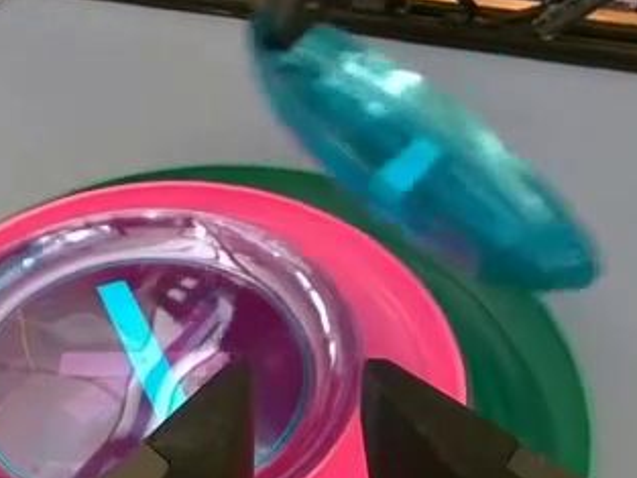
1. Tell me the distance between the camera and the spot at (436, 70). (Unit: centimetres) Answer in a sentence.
The spot at (436, 70) appears at a camera distance of 53.9 cm.
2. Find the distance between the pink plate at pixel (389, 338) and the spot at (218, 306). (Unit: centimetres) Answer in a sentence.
From the pink plate at pixel (389, 338) to the spot at (218, 306) it is 6.4 cm.
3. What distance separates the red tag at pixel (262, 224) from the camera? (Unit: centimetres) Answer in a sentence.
This image doesn't seem to have a red tag in it.
